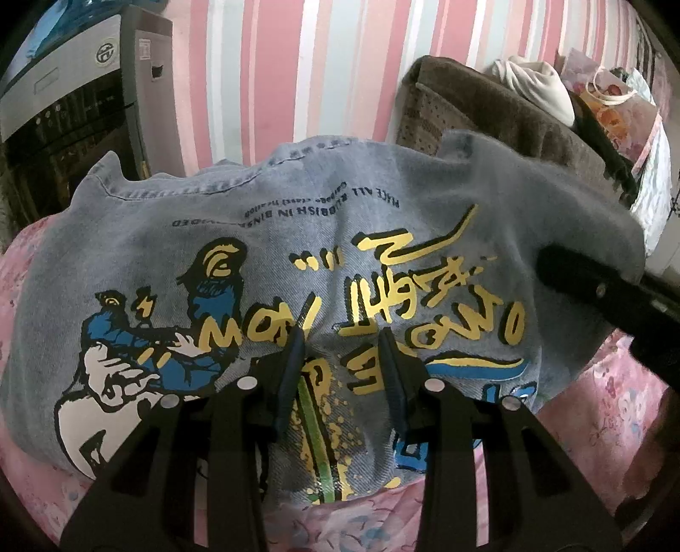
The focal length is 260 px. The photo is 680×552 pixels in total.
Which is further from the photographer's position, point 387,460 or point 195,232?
point 195,232

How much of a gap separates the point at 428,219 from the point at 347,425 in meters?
0.135

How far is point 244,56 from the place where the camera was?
17.94 inches

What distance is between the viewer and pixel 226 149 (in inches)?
25.03

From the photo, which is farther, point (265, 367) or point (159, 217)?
point (159, 217)

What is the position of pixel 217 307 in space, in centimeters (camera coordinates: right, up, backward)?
(-6.1, -1.8, -12.0)

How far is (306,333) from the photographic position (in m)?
0.119

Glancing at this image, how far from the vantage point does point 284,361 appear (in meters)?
0.091

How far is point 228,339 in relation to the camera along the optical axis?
0.369 feet

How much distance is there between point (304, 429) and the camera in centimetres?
8.3

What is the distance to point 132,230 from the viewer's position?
13.6 cm

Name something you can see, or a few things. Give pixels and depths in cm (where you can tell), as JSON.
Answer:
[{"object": "brown chair", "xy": [502, 123], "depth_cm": 37.0}, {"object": "white garment", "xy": [540, 85]}, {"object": "floral bag", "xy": [616, 106]}]

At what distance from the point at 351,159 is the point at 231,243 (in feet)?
0.345

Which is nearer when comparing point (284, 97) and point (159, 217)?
point (159, 217)

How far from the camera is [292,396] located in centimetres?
8.2

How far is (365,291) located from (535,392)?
4.26 inches

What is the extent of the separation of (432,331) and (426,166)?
12.5cm

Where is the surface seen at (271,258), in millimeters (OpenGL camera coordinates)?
(-35, 7, -132)
